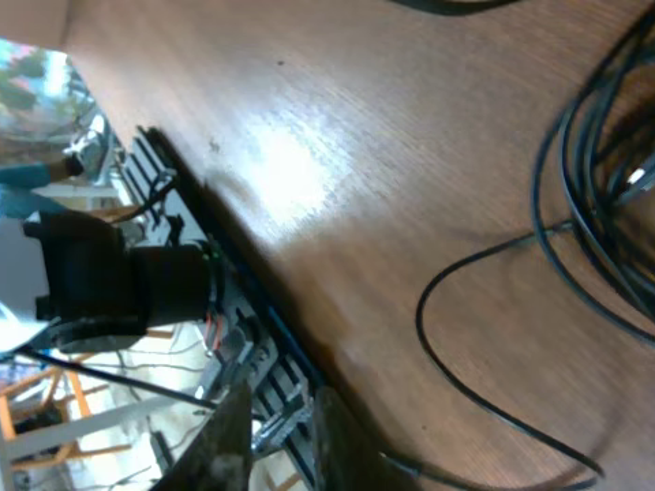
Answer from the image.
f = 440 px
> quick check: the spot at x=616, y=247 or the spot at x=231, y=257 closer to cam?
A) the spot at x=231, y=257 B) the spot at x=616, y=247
B)
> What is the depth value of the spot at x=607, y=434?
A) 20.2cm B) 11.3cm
A)
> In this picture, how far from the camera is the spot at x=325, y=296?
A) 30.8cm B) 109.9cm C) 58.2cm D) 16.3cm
A)
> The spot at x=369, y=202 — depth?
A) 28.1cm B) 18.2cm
A)
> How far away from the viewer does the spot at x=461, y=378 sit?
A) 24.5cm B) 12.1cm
A)
